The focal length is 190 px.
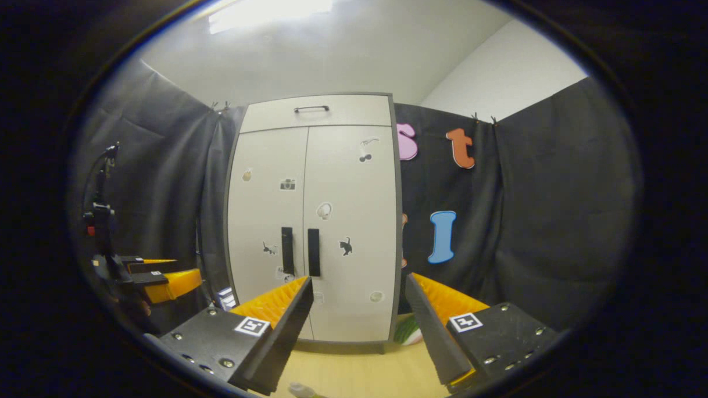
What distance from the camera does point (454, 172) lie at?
0.92 meters

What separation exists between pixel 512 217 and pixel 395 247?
35.37 inches

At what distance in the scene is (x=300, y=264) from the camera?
0.49 m

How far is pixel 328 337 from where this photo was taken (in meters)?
0.45

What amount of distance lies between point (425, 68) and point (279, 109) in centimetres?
193.3

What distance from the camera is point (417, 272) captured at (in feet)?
2.83

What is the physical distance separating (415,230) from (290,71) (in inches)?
85.45

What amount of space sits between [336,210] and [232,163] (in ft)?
1.29

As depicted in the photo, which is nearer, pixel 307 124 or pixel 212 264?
pixel 307 124

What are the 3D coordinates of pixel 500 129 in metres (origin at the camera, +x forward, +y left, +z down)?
(0.917, -1.019, -0.557)

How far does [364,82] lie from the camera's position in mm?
1838

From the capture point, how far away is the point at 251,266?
1.615 feet

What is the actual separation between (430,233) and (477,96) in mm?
1412

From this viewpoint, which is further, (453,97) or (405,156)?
(453,97)

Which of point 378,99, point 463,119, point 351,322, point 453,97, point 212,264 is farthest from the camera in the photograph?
point 453,97

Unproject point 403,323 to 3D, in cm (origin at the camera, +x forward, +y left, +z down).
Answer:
(63.8, -21.7, 62.8)

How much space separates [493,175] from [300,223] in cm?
113.2

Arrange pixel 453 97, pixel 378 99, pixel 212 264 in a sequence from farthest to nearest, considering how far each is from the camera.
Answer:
pixel 453 97 → pixel 212 264 → pixel 378 99

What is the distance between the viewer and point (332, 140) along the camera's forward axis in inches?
21.25

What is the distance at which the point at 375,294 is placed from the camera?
18.95 inches

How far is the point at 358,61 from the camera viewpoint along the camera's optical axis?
4.871ft

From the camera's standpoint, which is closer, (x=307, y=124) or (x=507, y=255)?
(x=307, y=124)

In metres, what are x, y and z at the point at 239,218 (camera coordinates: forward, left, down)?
(0.501, 0.355, 0.067)
